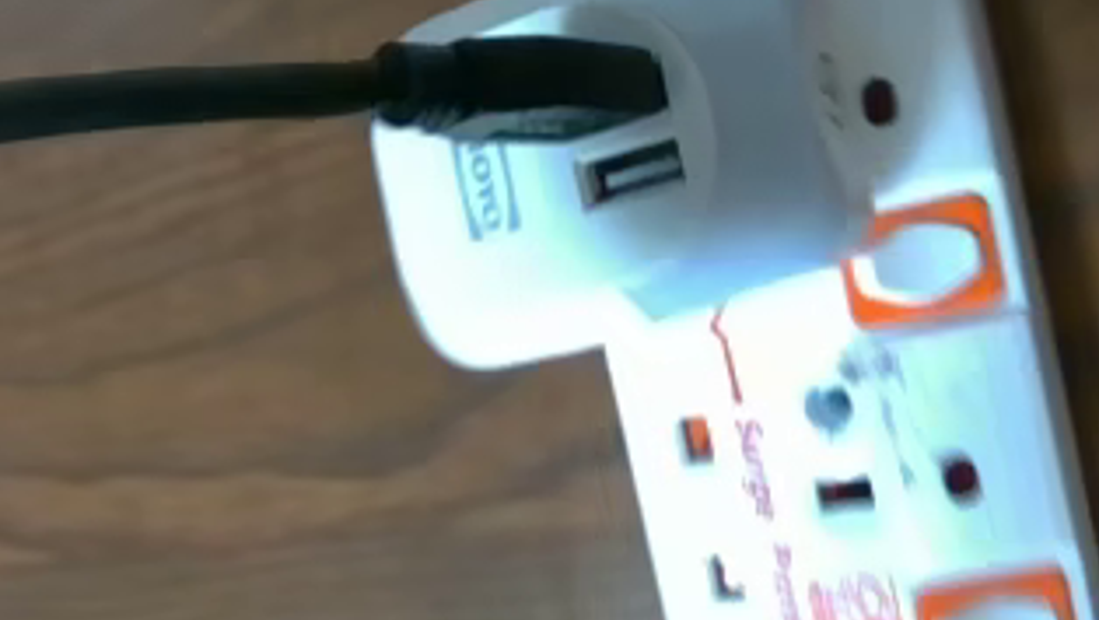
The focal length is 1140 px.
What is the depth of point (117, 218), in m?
0.27
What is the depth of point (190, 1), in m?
0.25
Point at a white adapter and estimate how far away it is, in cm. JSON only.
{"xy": [575, 239], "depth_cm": 14.7}
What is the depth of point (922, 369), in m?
0.17
